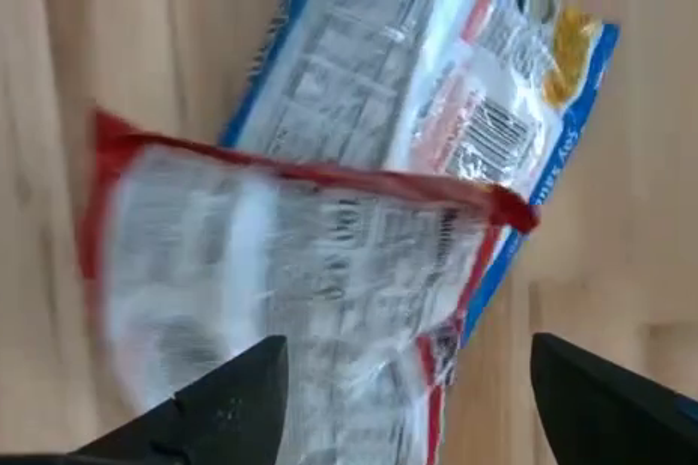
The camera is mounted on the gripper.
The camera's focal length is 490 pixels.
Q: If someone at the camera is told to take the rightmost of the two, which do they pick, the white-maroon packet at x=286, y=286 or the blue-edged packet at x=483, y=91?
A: the blue-edged packet
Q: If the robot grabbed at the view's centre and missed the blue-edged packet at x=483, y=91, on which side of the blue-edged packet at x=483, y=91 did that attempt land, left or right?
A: left
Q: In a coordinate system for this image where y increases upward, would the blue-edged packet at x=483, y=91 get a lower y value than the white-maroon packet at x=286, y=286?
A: no
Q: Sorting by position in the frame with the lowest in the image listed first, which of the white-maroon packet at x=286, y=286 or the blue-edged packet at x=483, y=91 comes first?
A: the white-maroon packet
